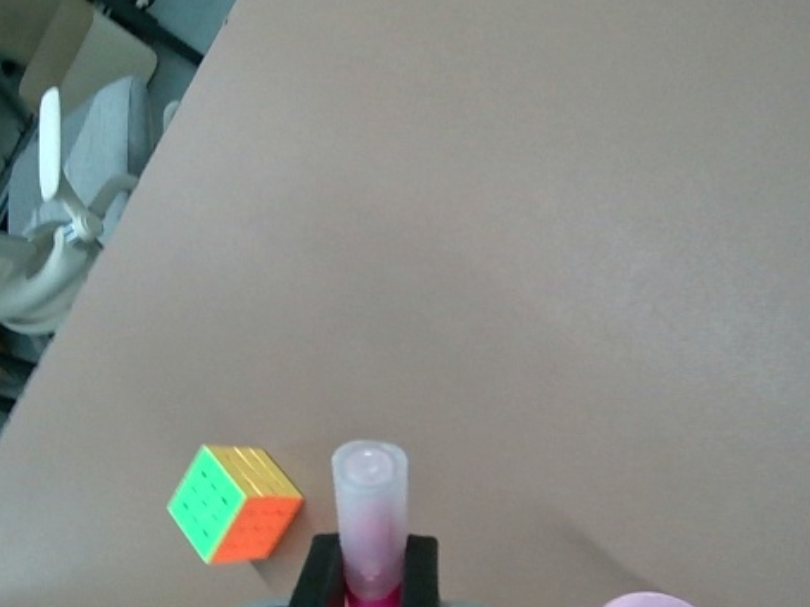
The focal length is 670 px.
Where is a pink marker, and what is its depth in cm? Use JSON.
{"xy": [369, 469], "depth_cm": 14.2}
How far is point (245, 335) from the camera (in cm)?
56.2
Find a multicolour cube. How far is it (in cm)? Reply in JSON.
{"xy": [235, 504], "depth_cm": 45.4}
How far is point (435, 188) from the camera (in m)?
0.479
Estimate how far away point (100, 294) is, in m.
0.693
